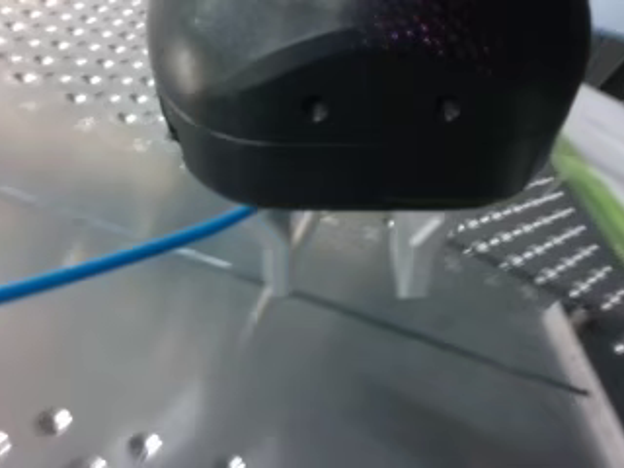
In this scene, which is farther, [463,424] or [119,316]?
[463,424]

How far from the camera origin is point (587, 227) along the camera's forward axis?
372mm

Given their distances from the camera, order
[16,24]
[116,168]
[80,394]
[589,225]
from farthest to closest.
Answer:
[589,225], [16,24], [116,168], [80,394]

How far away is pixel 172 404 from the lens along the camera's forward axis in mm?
141

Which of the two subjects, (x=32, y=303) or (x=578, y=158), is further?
(x=578, y=158)

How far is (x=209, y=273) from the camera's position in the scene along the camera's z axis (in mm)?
185

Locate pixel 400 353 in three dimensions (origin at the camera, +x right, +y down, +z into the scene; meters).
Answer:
(0.029, 0.040, 0.195)

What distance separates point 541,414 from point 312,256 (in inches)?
3.77

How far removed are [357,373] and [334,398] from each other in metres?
0.015

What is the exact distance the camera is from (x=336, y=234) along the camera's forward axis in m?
0.236

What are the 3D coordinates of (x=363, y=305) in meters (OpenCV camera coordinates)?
(0.018, 0.025, 0.207)

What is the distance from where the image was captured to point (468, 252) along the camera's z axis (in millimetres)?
276

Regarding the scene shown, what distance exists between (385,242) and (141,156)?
0.339 ft

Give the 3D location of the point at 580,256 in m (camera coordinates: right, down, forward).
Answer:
(0.148, 0.012, 0.330)

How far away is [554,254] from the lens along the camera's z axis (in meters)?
0.316

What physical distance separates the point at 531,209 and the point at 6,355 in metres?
0.301

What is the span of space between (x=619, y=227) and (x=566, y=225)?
6.5 cm

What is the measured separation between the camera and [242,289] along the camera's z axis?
18.6cm

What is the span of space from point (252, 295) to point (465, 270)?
11.4 centimetres

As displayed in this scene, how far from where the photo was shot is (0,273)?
15.0 centimetres

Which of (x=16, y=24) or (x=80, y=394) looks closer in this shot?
(x=80, y=394)

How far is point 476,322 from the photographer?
0.231 meters

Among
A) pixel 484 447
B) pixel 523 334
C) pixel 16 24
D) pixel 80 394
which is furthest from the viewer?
pixel 16 24
